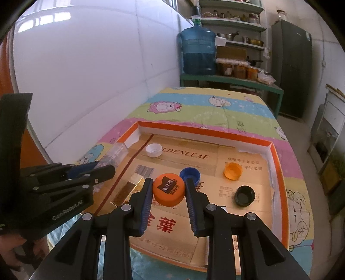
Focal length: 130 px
farther one between the small orange cap at (x=232, y=171) and the black cap at (x=244, y=195): small orange cap
depth at the large orange lid at (x=168, y=189) (inches): 4.2
the white cap at (x=153, y=149) grip opening (inches): 1.3
